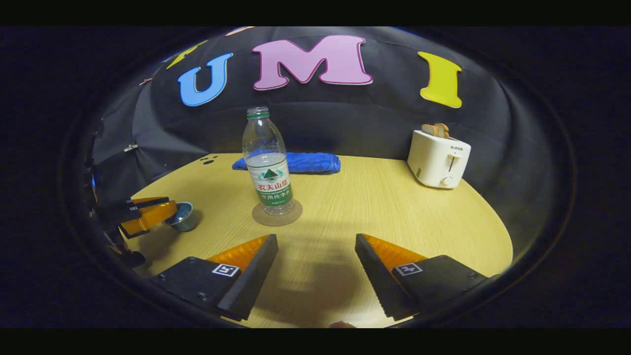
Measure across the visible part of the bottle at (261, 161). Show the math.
True size ~ 6.2 cm
Edge pixels: (246, 165), (286, 157)
Size in the image = sqrt((286 - 246)**2 + (165 - 157)**2) = 41 px
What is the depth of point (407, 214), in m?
0.274
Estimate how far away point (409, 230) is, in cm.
23.4
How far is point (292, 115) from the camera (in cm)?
49.3
